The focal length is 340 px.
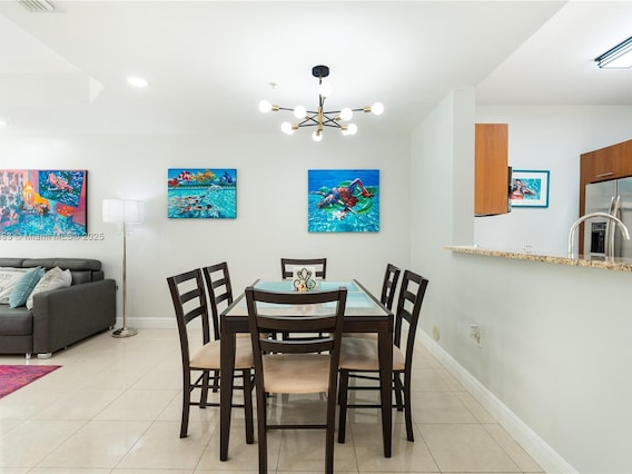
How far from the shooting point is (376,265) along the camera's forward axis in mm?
4376

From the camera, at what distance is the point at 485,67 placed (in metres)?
2.57

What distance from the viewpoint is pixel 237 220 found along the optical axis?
4.38m

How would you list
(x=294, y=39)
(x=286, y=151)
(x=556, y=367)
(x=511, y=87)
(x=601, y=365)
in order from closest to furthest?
1. (x=601, y=365)
2. (x=556, y=367)
3. (x=294, y=39)
4. (x=511, y=87)
5. (x=286, y=151)

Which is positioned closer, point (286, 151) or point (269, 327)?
point (269, 327)

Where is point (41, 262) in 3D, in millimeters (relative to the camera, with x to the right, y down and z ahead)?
(-3325, 304, 4129)

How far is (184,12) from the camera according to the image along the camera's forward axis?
6.40 ft

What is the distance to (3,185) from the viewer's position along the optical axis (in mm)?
4416

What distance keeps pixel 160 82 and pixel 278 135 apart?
168cm

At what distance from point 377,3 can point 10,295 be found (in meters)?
4.45

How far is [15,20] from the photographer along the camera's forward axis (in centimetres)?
203

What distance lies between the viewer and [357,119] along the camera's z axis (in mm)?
3768

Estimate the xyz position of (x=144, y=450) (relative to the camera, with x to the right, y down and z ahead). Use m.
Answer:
(-0.97, 1.20, 1.92)

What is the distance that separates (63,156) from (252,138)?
2462 mm

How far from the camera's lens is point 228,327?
179 cm

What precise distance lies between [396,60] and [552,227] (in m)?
2.85

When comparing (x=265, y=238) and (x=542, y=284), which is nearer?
(x=542, y=284)

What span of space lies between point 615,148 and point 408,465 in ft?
12.1

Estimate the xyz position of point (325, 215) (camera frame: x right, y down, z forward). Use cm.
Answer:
(12, -28, 434)

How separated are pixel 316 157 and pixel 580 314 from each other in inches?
131

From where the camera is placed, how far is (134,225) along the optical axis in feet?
14.5

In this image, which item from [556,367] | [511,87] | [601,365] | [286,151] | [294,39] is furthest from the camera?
[286,151]
